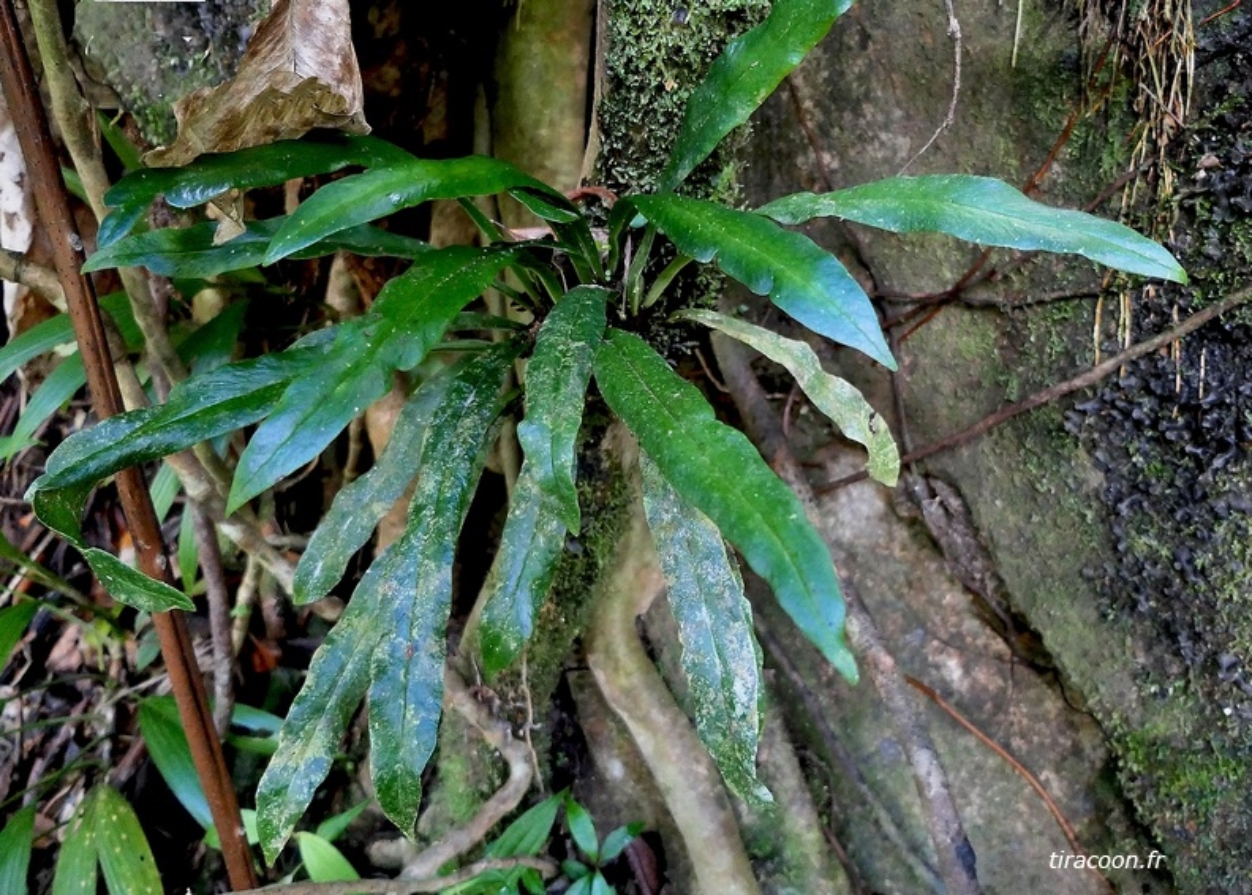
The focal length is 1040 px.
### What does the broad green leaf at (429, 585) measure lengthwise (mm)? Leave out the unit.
270

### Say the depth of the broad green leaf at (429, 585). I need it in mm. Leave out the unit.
602

